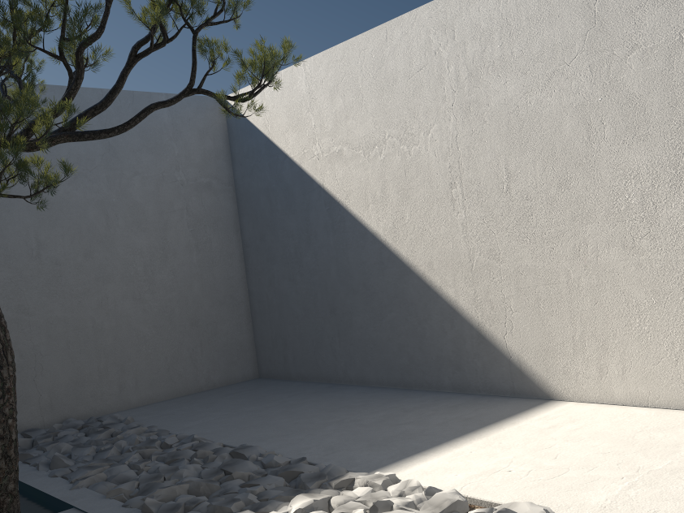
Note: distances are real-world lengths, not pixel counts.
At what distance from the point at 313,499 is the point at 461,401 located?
6.69 feet

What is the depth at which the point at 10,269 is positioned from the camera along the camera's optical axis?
564 centimetres

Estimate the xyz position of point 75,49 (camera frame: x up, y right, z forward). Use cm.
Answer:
(67, -85, 237)

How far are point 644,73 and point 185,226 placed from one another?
13.7ft

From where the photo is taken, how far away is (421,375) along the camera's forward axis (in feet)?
17.7

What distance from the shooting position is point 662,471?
9.82 ft

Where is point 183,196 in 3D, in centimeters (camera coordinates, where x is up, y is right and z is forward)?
(55, -146, 668)

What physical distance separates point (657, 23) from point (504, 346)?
216cm

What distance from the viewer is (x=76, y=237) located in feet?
19.7

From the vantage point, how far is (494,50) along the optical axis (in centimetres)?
469

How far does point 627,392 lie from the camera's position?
4.17m

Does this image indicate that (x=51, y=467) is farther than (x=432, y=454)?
Yes

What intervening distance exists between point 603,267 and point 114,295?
3999 millimetres

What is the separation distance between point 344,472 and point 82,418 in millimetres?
3204

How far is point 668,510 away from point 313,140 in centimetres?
426

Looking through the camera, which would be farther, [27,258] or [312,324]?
[312,324]

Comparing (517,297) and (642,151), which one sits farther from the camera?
(517,297)

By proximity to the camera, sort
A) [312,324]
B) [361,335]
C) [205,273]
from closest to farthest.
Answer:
[361,335] → [312,324] → [205,273]

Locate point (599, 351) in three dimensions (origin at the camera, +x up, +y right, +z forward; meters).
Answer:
(-0.58, 1.56, 4.29)

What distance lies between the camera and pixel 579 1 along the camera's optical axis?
4.22 meters

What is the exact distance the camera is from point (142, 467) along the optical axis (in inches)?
162

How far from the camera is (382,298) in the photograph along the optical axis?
565cm

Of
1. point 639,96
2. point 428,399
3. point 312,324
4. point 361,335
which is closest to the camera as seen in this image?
point 639,96
